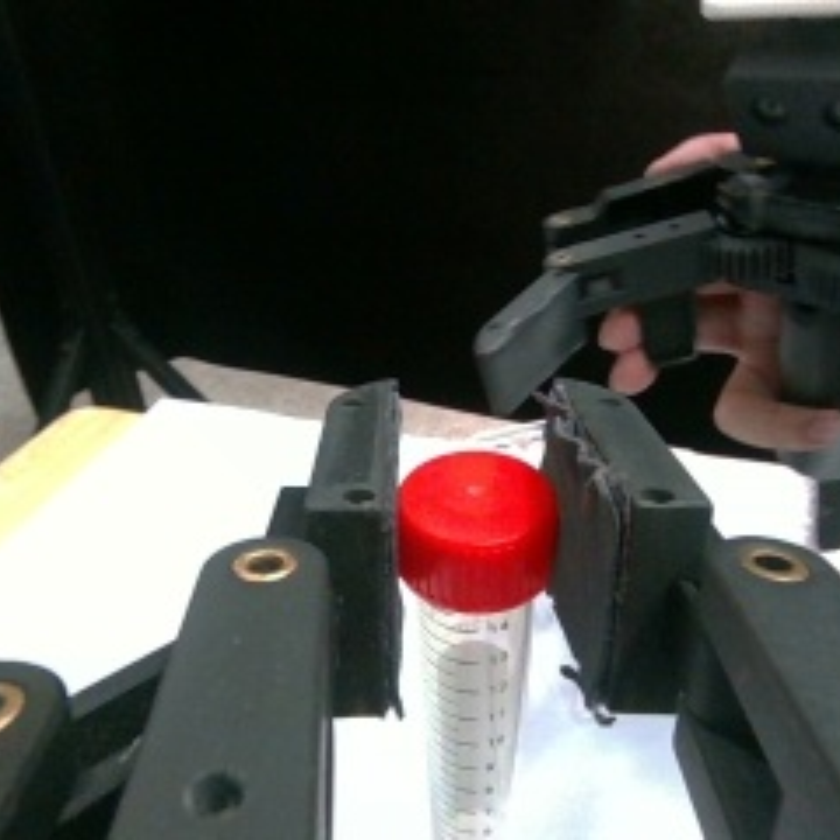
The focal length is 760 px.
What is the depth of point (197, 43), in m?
1.17
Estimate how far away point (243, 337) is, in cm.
143.9
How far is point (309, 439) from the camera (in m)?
0.60
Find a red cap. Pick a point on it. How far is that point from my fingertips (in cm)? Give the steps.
Where the fingertips would meet: at (466, 471), depth ≈ 11.4 cm
Red cap: at (477, 502), depth ≈ 9.0 cm
Ahead = object depth - fingertip depth = 9.0 - 11.4 = -2.4 cm
Right of the fingertips ≈ -0.1 cm
Down from the fingertips ≈ 0.2 cm
Straight-line distance = sqrt(ahead^2 + right^2 + down^2) = sqrt((-2.4)^2 + (-0.1)^2 + 0.2^2) = 2.4 cm
